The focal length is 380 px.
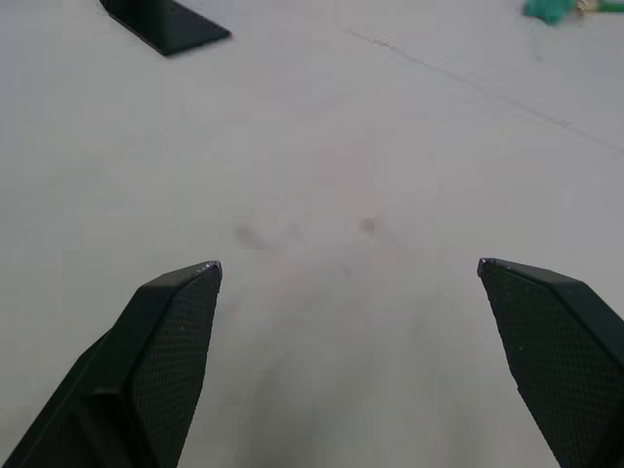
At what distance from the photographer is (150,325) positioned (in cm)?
6.4

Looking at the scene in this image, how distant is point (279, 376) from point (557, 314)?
0.08 metres

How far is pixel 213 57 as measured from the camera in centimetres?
28.1

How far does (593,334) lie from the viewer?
62 mm

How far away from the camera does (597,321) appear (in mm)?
64

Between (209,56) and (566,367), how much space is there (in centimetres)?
29.3

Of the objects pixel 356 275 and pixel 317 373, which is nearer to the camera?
pixel 317 373

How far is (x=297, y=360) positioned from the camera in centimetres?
12.1

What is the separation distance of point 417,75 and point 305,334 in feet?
0.74

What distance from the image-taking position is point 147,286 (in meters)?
0.07

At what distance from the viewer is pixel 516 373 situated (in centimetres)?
8.6

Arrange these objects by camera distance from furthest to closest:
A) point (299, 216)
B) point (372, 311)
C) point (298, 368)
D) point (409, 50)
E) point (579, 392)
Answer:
point (409, 50), point (299, 216), point (372, 311), point (298, 368), point (579, 392)

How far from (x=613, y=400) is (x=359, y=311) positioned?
0.09m

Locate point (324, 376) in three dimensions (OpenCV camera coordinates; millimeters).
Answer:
(4, 45, 117)

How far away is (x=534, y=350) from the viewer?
0.255 feet

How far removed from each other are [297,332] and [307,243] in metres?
0.05

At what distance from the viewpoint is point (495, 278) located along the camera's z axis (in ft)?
0.31

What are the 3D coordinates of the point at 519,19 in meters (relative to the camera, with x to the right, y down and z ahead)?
(0.201, -0.207, 0.363)

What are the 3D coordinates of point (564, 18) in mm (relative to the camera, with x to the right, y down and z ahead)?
(247, -210, 365)

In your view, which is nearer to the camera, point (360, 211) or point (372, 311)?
point (372, 311)

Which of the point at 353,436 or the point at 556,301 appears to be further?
the point at 353,436

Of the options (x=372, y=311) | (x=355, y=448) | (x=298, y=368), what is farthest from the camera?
(x=372, y=311)

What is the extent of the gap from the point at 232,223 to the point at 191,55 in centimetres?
17.6
